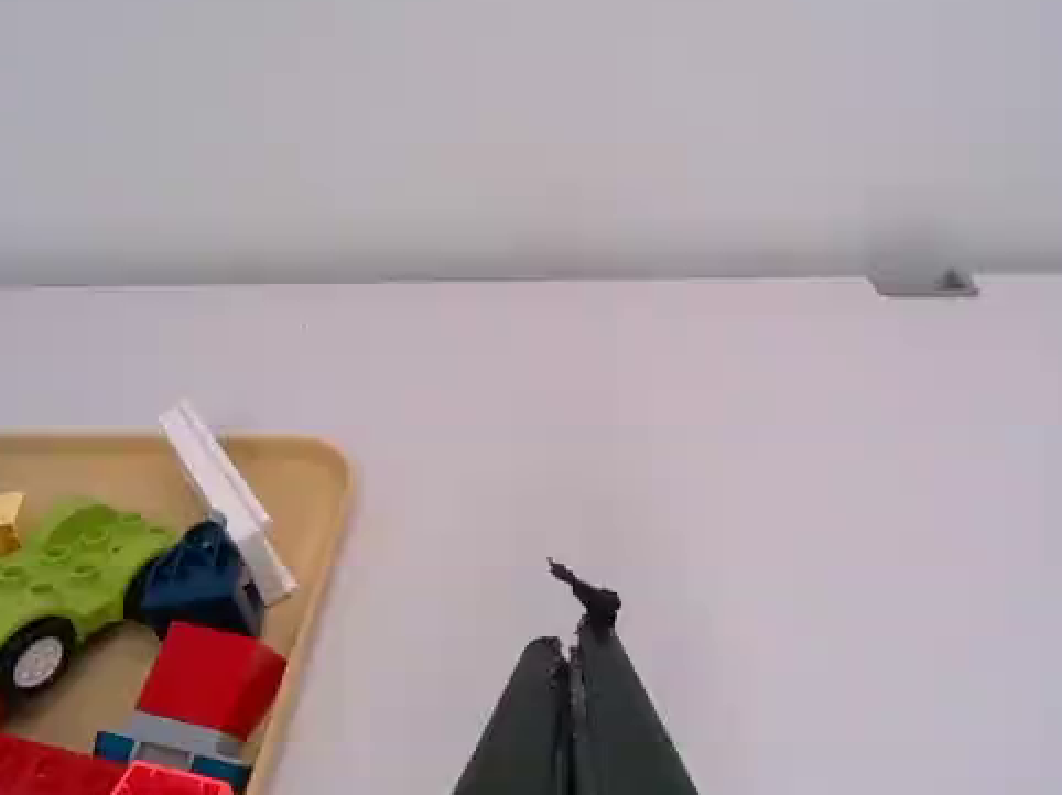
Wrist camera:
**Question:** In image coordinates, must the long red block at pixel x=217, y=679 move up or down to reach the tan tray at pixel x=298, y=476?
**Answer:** Up

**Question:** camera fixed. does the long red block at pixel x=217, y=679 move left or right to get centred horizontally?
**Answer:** Right

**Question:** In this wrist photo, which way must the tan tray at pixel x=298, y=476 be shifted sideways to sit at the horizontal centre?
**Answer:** Right

